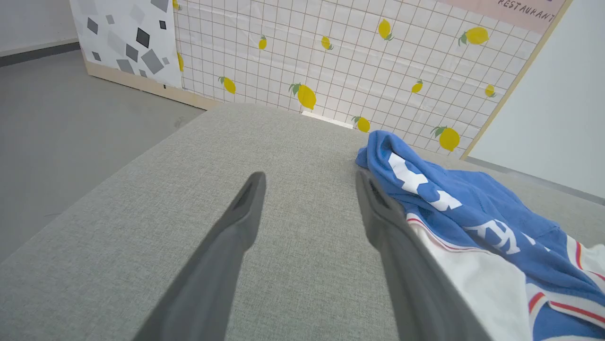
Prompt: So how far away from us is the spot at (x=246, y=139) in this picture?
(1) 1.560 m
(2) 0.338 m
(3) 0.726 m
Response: 2

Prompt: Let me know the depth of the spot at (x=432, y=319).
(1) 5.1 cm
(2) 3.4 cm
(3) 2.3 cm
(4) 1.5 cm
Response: 1

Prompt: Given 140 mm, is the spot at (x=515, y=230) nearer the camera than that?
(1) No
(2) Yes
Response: 1

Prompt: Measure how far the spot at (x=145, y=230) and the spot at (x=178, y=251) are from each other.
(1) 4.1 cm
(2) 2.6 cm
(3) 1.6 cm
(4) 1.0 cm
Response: 1

